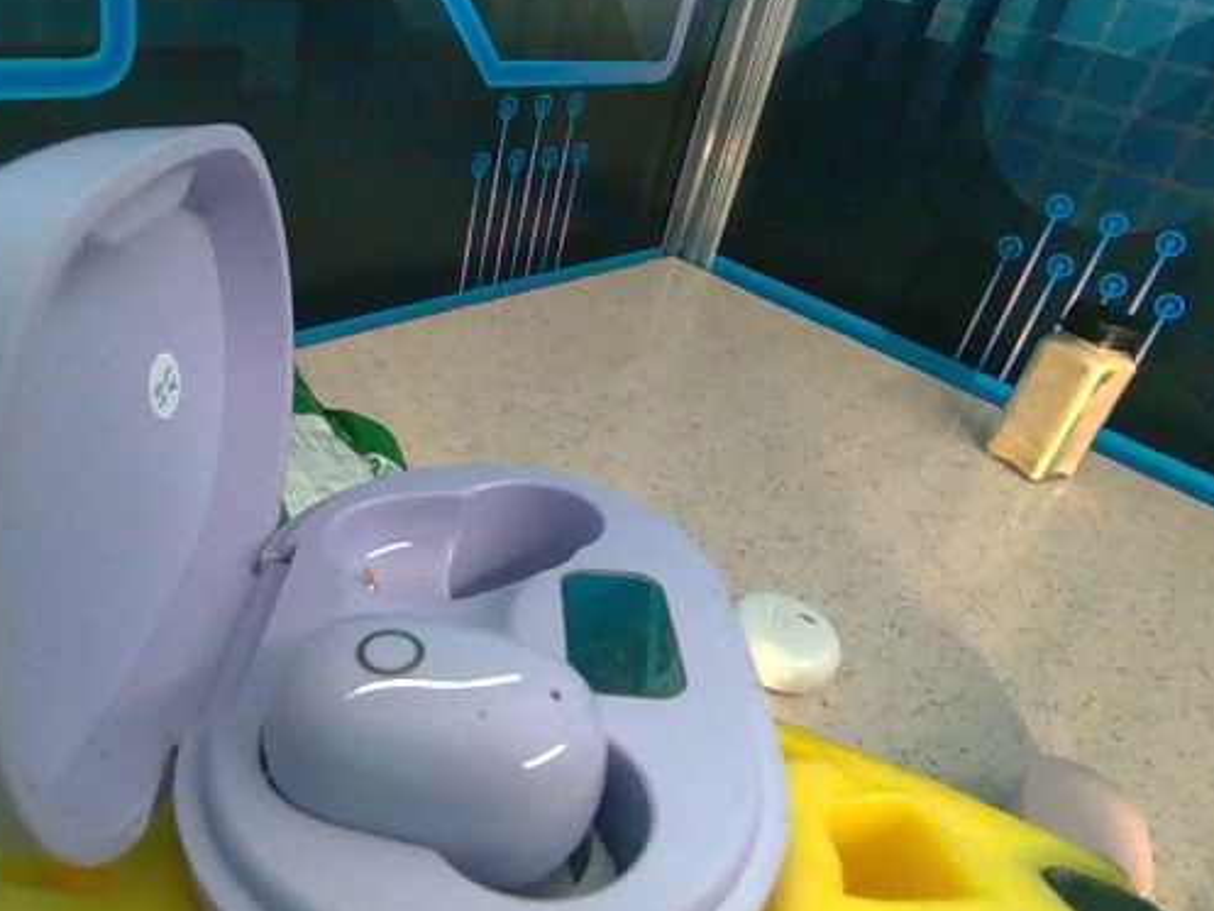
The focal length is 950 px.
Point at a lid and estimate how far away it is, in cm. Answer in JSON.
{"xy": [57, 431], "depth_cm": 6.4}
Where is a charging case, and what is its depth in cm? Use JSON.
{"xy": [67, 597], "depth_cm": 6.5}
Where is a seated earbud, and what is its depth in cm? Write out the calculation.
Position in the image: (440, 736)
Edges: (284, 675), (599, 801)
Apparent size = √((599 − 284)² + (801 − 675)²) = 339 px
True size ≈ 2.0 cm
Depth = focal length × true size / apparent size = 950 × 2.0 / 339 = 5.6 cm
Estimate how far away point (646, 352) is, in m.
0.647
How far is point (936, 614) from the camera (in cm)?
44.8
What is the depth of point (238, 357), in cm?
9.1
